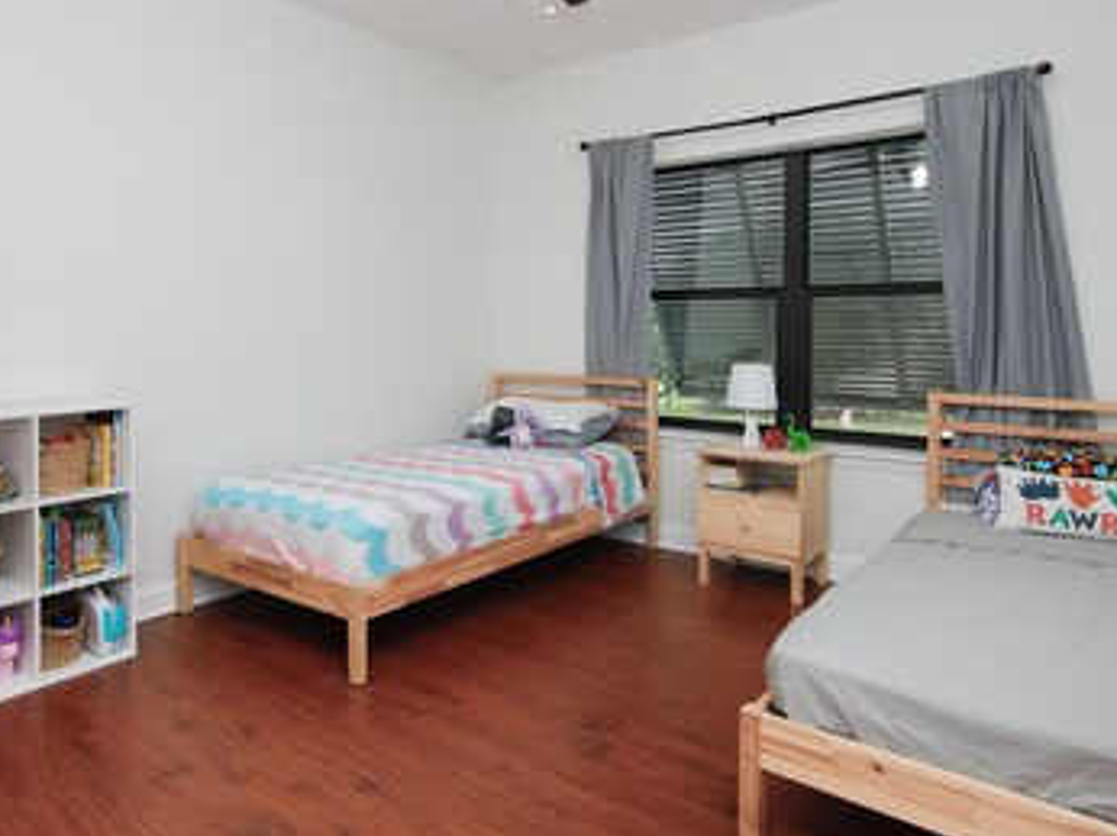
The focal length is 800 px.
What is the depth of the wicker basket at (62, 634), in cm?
279.9
